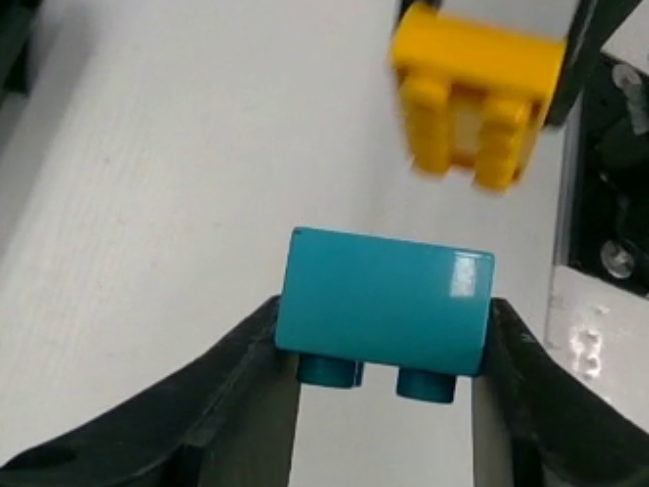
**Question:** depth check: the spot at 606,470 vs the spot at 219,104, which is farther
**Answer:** spot at 219,104

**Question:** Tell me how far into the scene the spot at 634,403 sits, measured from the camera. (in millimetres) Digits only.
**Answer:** 496

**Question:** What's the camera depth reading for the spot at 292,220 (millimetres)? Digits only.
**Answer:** 449

